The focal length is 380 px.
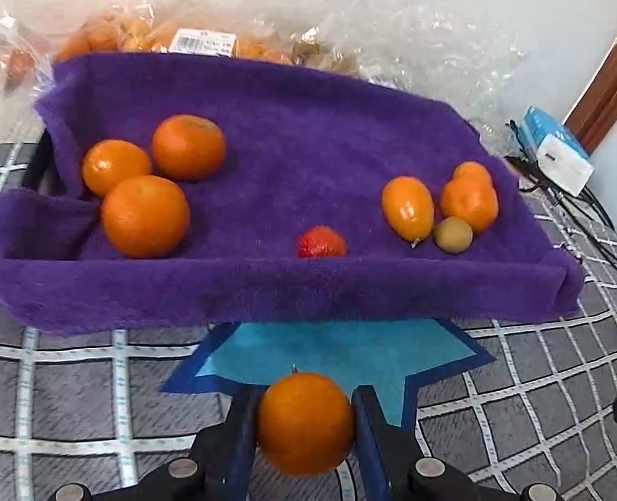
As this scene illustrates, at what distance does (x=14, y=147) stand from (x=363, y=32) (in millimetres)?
339

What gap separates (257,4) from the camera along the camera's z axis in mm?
321

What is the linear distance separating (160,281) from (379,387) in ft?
0.352

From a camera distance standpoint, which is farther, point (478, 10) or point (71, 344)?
point (478, 10)

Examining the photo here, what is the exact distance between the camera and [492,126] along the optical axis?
0.414 m

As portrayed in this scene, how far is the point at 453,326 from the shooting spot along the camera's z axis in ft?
0.662

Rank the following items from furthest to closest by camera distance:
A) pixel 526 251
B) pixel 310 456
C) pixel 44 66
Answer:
1. pixel 526 251
2. pixel 44 66
3. pixel 310 456

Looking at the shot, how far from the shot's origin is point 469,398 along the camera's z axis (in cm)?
17.4

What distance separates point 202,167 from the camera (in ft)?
0.645

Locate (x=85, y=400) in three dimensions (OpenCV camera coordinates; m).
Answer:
(-0.086, 0.055, 0.119)

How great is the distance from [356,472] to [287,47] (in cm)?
36.7

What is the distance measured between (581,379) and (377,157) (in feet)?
0.746

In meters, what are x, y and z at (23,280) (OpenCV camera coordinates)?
(-0.101, 0.007, 0.107)

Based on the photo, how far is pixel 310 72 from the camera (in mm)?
289

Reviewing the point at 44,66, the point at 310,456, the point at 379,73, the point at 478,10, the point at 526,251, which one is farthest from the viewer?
the point at 478,10

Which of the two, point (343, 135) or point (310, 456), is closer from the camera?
point (310, 456)

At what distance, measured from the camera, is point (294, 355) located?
0.527 feet

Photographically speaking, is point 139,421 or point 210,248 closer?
point 139,421

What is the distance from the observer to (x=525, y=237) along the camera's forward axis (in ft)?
0.838

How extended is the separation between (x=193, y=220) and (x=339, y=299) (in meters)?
0.084

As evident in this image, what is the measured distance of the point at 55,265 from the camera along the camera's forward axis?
0.111m

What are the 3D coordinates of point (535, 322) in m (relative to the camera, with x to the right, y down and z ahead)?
(0.160, 0.046, 0.229)

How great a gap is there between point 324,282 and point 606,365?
0.843 feet
